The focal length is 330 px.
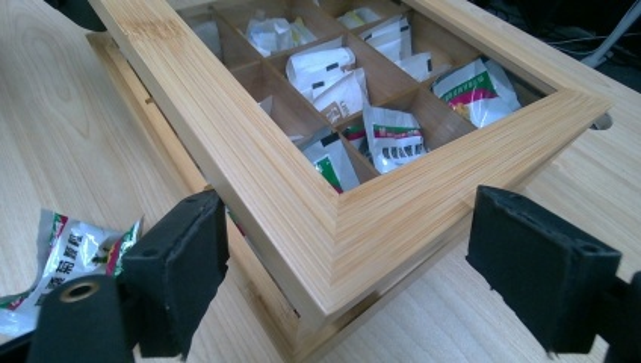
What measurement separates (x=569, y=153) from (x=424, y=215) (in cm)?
27.2

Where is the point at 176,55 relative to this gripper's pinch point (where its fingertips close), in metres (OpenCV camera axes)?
(-0.066, -0.056, 0.017)

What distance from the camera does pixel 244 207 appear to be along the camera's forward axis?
3.45 inches

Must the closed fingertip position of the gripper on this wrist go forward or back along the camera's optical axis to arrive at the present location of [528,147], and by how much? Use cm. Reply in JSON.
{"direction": "forward", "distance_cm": 3.9}

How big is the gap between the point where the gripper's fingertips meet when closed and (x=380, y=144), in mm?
75

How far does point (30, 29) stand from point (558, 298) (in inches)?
17.77

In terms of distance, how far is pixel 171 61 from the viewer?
12.5cm

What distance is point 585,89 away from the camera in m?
0.208

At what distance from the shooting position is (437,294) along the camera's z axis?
20.5 cm

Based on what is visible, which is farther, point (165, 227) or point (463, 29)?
point (463, 29)

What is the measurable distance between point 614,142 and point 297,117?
30.6 centimetres

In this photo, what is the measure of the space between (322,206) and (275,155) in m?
0.022

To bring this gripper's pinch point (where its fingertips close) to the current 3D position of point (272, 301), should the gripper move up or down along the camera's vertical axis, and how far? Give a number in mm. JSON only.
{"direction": "down", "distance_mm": 30}

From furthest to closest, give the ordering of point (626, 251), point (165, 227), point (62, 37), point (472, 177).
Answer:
point (62, 37) > point (626, 251) > point (472, 177) > point (165, 227)

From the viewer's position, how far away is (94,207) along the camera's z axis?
0.712ft

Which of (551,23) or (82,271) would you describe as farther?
(551,23)

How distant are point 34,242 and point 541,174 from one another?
0.369 metres

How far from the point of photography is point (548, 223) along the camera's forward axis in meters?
0.073

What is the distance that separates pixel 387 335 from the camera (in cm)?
18.8

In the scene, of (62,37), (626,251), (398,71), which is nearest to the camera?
(398,71)

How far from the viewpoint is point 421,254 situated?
9.2cm

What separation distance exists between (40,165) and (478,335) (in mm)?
312

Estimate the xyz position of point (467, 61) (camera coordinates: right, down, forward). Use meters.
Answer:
(0.109, -0.088, 0.241)

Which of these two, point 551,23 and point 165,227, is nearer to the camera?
point 165,227

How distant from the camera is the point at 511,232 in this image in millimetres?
78

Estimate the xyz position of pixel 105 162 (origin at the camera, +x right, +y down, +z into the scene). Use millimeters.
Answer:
(-157, -14, 238)

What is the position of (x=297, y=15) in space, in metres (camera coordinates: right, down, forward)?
(-0.019, -0.135, 0.267)
